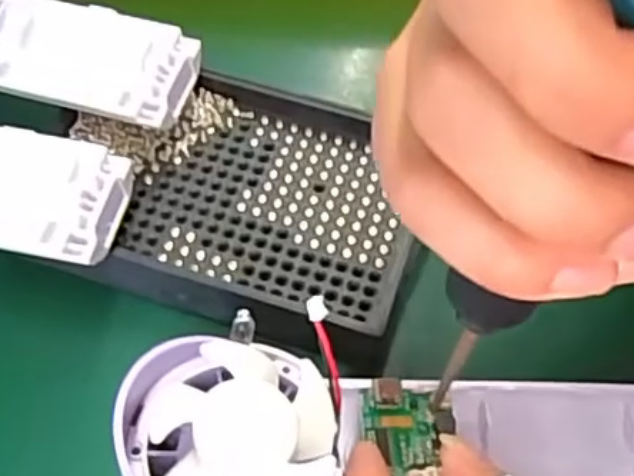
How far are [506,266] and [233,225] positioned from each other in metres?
0.151

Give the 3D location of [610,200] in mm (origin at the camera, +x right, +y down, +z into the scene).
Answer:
(48, -6, 130)

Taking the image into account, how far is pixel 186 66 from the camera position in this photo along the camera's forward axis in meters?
0.289

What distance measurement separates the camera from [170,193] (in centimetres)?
28.6

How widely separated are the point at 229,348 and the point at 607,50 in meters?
0.132

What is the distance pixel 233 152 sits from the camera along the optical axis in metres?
0.298

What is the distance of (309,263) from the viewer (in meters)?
0.272

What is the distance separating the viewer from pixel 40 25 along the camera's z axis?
0.301 m

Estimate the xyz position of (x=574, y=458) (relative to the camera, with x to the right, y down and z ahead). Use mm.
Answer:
(81, 69, 245)

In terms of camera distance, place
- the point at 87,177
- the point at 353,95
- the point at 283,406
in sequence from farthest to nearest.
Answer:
the point at 353,95
the point at 87,177
the point at 283,406

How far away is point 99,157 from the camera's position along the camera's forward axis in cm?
26.0

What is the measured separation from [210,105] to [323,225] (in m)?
0.069

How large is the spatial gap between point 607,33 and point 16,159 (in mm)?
206

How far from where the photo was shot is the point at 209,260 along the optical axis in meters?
0.271

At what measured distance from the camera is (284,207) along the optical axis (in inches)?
11.18

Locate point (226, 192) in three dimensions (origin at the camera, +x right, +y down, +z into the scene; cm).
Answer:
(-3.3, -1.6, 28.7)

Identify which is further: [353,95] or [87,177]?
[353,95]

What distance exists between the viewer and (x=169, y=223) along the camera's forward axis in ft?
0.913

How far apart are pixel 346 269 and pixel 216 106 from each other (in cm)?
8.6

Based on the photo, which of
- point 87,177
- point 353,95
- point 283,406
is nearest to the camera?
point 283,406

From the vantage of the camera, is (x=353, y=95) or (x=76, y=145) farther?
(x=353, y=95)

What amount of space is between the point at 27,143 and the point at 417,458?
16.1 cm
